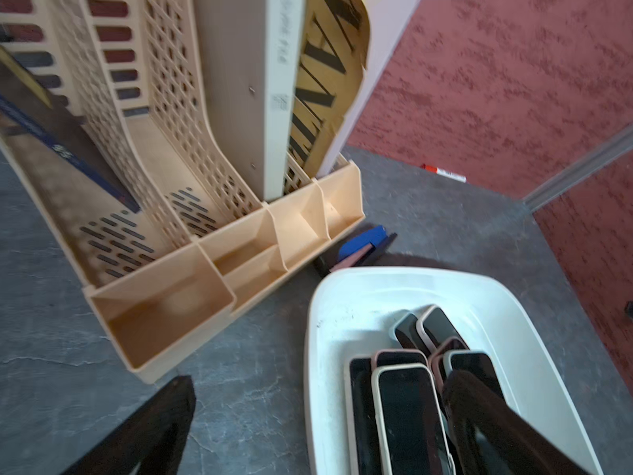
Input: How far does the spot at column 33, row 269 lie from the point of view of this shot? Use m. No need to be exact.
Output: ~0.27 m
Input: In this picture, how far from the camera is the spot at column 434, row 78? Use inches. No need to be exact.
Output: ~19 in
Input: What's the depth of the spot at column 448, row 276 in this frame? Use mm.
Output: ~376 mm
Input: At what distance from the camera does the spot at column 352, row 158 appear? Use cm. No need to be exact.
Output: ~55 cm
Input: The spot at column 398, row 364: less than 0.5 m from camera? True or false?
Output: True
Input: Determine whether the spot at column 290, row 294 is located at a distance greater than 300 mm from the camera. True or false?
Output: True
